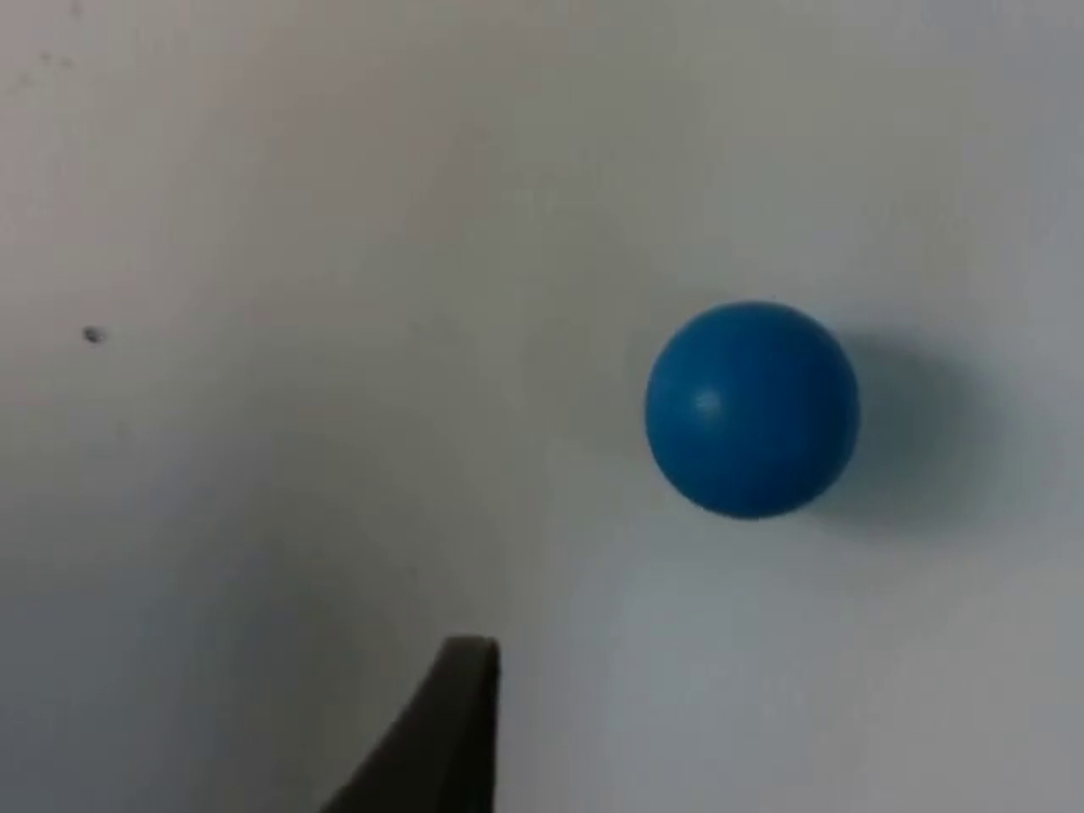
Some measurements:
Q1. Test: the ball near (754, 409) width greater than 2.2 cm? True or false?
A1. true

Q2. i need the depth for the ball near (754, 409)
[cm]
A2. approx. 20.5 cm

